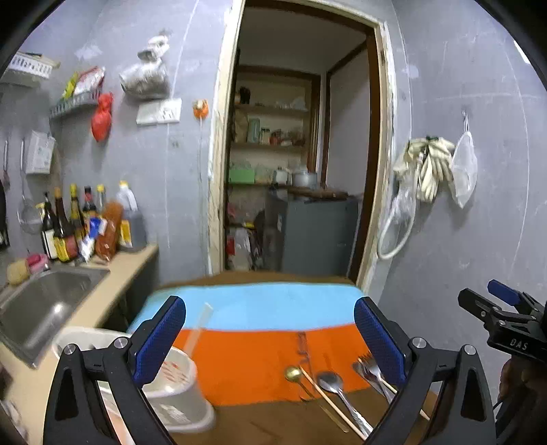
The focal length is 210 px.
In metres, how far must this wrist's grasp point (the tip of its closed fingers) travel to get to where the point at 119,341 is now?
0.092

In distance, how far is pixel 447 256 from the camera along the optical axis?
22.81 inches

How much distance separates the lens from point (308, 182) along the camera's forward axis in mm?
1448

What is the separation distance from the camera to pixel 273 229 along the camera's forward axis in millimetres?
1440

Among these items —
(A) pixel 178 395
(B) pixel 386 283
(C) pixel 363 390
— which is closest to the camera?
(A) pixel 178 395

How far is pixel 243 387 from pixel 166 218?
2.136ft

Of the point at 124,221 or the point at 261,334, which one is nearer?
the point at 261,334

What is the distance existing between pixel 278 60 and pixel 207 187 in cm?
177.1

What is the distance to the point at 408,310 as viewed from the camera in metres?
0.769

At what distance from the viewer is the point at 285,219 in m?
1.176

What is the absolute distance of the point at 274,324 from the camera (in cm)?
39.5

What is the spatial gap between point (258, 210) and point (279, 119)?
0.964 m

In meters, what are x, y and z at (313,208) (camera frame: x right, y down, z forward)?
(0.248, -0.170, 1.181)

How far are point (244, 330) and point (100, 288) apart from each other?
41.4 cm

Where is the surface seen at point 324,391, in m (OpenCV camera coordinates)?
(0.082, 0.231, 0.251)

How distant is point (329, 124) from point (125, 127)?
5.480 ft

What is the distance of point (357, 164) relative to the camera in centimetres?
128.5

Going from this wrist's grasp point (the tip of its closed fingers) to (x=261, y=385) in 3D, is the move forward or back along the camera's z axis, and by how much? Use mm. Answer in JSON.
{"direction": "forward", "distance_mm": 130}

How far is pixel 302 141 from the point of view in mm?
1944

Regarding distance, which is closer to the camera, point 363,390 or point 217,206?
point 363,390

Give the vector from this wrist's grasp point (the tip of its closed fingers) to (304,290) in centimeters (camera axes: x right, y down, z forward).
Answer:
(8.5, 9.2, 37.8)

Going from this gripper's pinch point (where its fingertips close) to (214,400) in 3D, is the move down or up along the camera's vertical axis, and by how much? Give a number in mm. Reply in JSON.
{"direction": "down", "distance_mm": 195}

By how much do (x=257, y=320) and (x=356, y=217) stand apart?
109.7cm

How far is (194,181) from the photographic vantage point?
696mm

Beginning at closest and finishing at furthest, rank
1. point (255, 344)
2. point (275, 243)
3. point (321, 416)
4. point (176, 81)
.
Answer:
1. point (321, 416)
2. point (255, 344)
3. point (176, 81)
4. point (275, 243)

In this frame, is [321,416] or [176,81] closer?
[321,416]

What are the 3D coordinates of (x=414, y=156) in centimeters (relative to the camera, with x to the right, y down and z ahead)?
(56.6, -32.3, 63.9)
